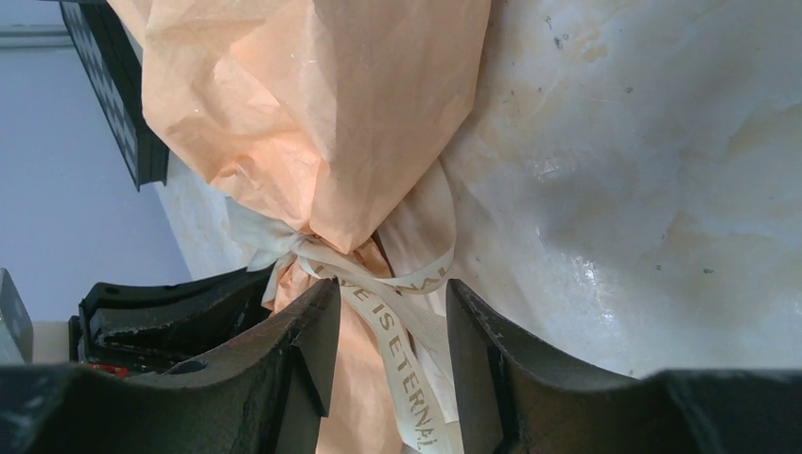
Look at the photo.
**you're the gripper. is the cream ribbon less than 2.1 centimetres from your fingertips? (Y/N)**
N

